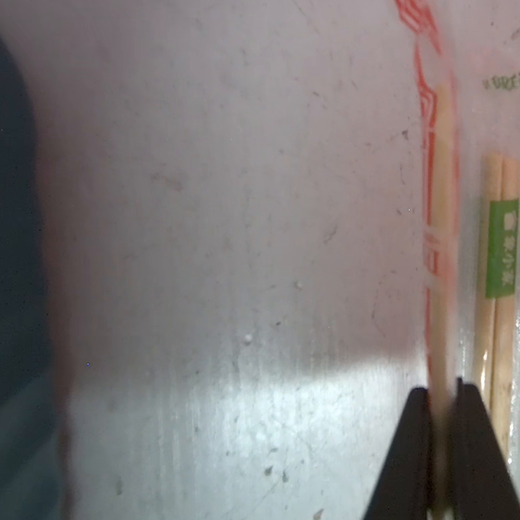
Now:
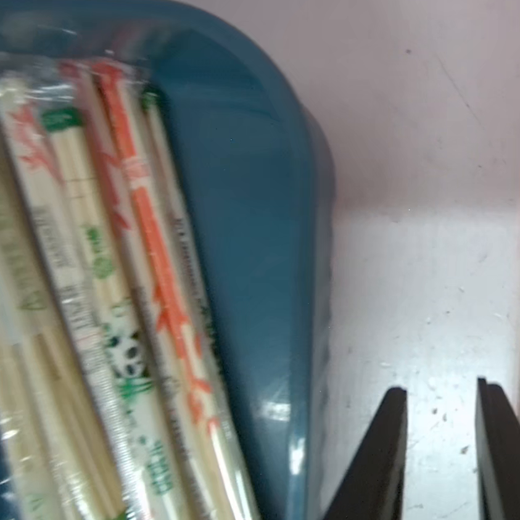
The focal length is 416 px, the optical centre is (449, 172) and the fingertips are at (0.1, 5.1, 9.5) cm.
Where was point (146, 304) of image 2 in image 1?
out of view
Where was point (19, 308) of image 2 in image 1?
out of view
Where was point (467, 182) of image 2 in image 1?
[296, 119]
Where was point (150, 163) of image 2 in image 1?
out of view
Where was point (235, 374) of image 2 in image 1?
out of view
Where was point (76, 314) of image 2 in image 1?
out of view
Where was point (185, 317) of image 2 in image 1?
out of view
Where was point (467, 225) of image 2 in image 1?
[301, 187]
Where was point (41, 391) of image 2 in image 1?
out of view
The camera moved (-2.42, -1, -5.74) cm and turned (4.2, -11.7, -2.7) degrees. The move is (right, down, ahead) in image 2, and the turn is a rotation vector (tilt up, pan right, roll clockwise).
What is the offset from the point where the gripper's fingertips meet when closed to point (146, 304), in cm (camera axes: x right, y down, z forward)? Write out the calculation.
Same point in image 1: out of view, so can't triangulate
Estimated depth ≈ 15.8 cm
Right of the camera ≈ -11.5 cm
Down from the camera ≈ 4.7 cm
From the fingertips = (right, down, depth) - fingertips = (-11.5, 4.7, 15.8) - (0.1, 5.1, 9.5) = (-11.6, -0.4, 6.3) cm
Would the fingertips close on that exact spot? no
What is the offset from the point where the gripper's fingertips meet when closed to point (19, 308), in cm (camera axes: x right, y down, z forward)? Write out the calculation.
Same point in image 1: out of view, so can't triangulate
Estimated depth ≈ 14.8 cm
Right of the camera ≈ -15.4 cm
Down from the camera ≈ 4.5 cm
From the fingertips = (right, down, depth) - fingertips = (-15.4, 4.5, 14.8) - (0.1, 5.1, 9.5) = (-15.5, -0.6, 5.3) cm
Would the fingertips close on that exact spot? no
